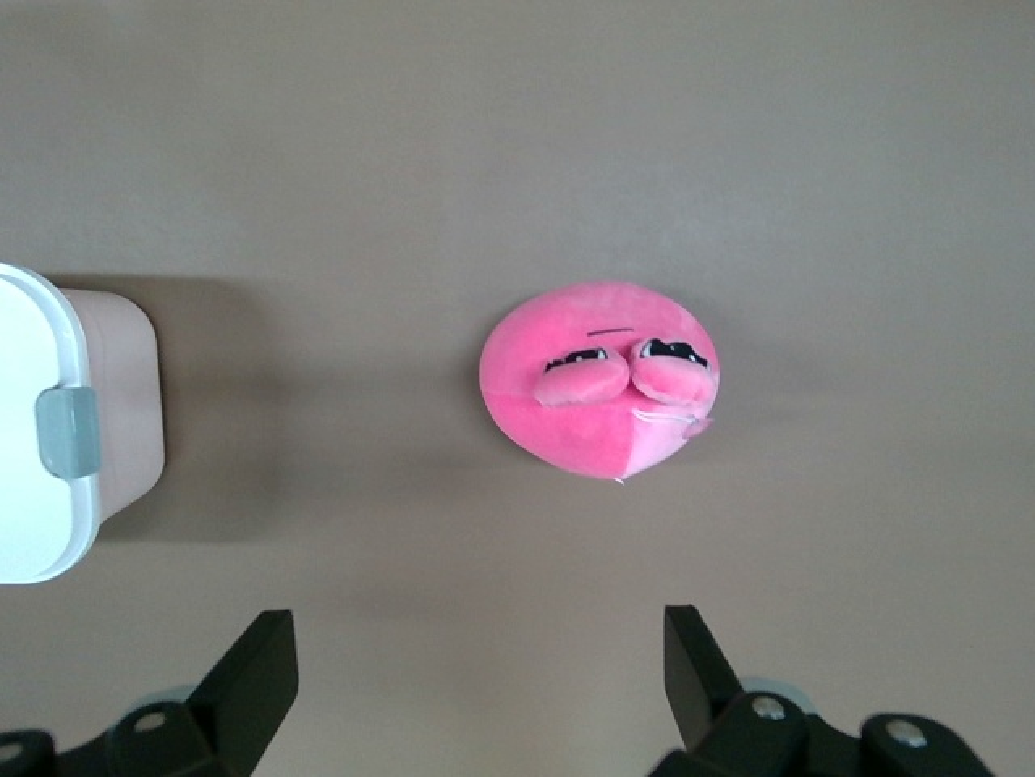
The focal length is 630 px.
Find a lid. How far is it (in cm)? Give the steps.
Location: (49, 403)
Endpoints: (50, 284), (50, 577)
Apparent size = 577 - 284 = 293 px
True size ≈ 21.8 cm
Distance = focal length · true size / apparent size = 630 · 21.8 / 293 = 46.9 cm
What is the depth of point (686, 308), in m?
0.56
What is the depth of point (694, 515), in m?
0.59
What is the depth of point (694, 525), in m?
0.59
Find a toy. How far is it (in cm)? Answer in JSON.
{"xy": [599, 376], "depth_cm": 38.9}
